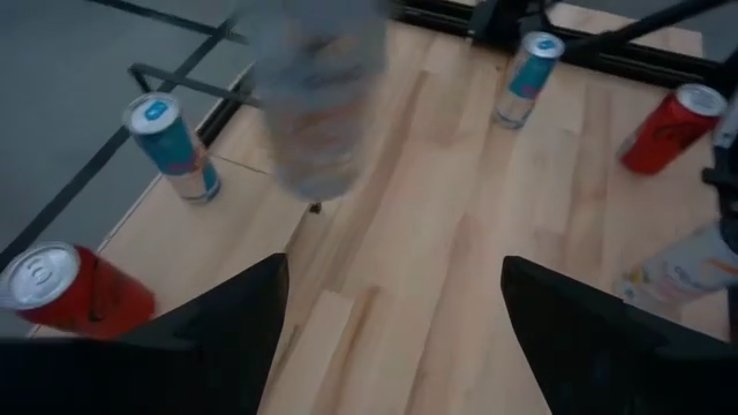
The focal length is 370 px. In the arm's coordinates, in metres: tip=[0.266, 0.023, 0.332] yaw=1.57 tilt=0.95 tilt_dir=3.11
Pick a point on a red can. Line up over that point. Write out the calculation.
Red can: at (65, 288)
Spot straight below the gripper: (371, 411)
Error right in the image ≈ -0.239 m
Error up in the image ≈ 0.064 m
Image right, in the arm's axes = (cos(yaw), sin(yaw)) = (cos(1.57), sin(1.57)) = (0.001, 1.000)
Image up, in the arm's axes = (-sin(yaw), cos(yaw)) = (-1.000, 0.001)
Move = error right × image right + error up × image up = -0.239 × (0.001, 1.000) + 0.064 × (-1.000, 0.001) = (-0.064, -0.239) m
Target = tip + move = (0.266, 0.023) + (-0.064, -0.239) = (0.202, -0.216) m
Length of the move = √((-0.064)² + (-0.239)²) = 0.247 m
Lined up to begin with (within 0.02 m)? 0.247 ≥ 0.02, so no
